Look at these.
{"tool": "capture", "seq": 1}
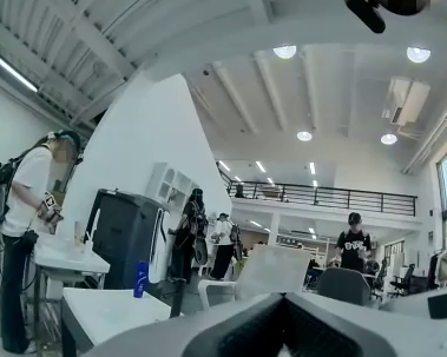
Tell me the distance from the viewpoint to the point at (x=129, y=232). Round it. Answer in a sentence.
The distance from the camera to the point at (x=129, y=232) comes out to 1.5m.

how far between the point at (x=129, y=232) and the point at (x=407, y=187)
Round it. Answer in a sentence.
The distance separating the point at (x=129, y=232) and the point at (x=407, y=187) is roughly 7.5m.

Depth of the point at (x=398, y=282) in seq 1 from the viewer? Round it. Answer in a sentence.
The camera is separated from the point at (x=398, y=282) in seq 1 by 3.1m.

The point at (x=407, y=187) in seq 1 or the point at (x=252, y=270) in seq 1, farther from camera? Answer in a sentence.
Given the point at (x=407, y=187) in seq 1 and the point at (x=252, y=270) in seq 1, the farther one from the lens is the point at (x=407, y=187) in seq 1.

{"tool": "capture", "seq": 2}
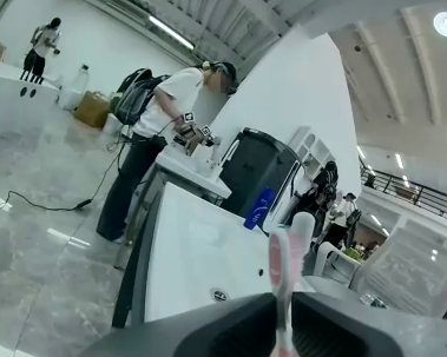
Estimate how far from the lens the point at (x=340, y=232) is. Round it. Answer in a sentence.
Along the camera's viewing axis, the point at (x=340, y=232) is 2.7m out.

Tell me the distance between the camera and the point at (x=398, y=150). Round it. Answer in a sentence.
The distance between the lens and the point at (x=398, y=150) is 4.3m.

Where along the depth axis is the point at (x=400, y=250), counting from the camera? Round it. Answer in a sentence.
The z-distance from the camera to the point at (x=400, y=250) is 0.5m.

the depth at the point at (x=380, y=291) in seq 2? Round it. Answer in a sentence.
The point at (x=380, y=291) in seq 2 is at a depth of 0.5m.

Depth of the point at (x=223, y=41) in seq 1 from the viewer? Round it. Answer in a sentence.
The z-distance from the camera to the point at (x=223, y=41) in seq 1 is 1.4m.

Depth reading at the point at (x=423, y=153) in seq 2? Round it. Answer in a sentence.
The distance between the lens and the point at (x=423, y=153) in seq 2 is 3.5m.

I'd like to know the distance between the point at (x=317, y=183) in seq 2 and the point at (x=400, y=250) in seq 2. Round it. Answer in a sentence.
The distance separating the point at (x=317, y=183) in seq 2 and the point at (x=400, y=250) in seq 2 is roughly 1.9m.

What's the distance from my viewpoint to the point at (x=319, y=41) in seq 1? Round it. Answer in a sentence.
The camera is separated from the point at (x=319, y=41) in seq 1 by 1.0m.

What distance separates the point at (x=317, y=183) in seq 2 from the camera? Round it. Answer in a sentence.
Seen from the camera, the point at (x=317, y=183) in seq 2 lies at a depth of 2.3m.

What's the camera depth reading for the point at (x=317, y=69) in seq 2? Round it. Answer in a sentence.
The camera is separated from the point at (x=317, y=69) in seq 2 by 2.6m.

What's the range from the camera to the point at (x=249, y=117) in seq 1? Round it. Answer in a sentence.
The point at (x=249, y=117) in seq 1 appears at a camera distance of 7.2m.

